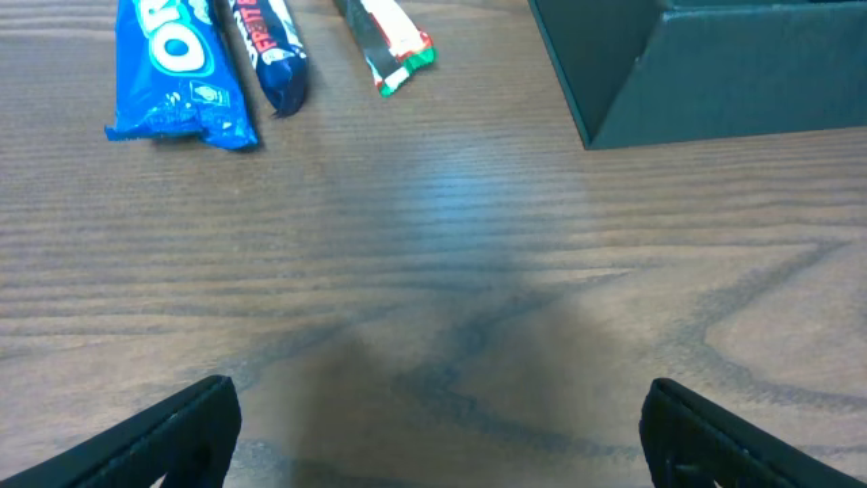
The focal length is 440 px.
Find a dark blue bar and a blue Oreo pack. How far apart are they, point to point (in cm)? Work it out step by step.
Dark blue bar: pixel (272, 56), depth ~ 21.0 cm
Blue Oreo pack: pixel (178, 68), depth ~ 19.8 cm
Difference across the image ~ 4.0 cm
Depth difference = 21.0 - 19.8 = 1.2 cm
Distance = sqrt(difference across the image**2 + depth difference**2) = sqrt(4.0**2 + 1.2**2) = 4.2 cm
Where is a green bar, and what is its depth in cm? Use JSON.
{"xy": [394, 42], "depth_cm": 23.1}
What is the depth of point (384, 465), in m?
0.159
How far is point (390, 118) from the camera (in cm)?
23.3
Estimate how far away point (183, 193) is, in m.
0.206
